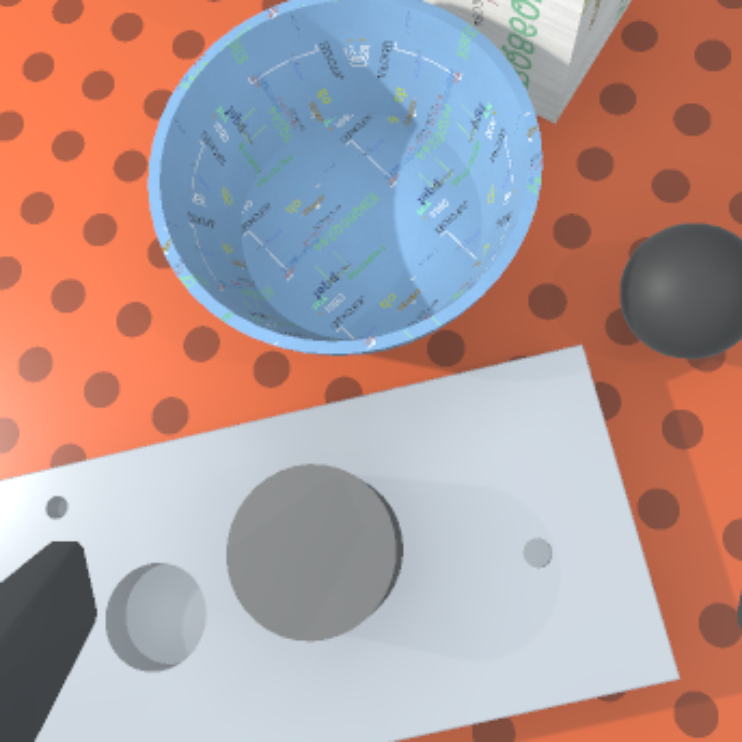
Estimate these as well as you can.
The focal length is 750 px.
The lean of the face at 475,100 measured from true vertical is 15 deg.
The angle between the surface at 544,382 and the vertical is 90 deg.
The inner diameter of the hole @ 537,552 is 0.9 centimeters.
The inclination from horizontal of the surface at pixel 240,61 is 78 deg.
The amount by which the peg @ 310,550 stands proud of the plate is 2.8 centimeters.
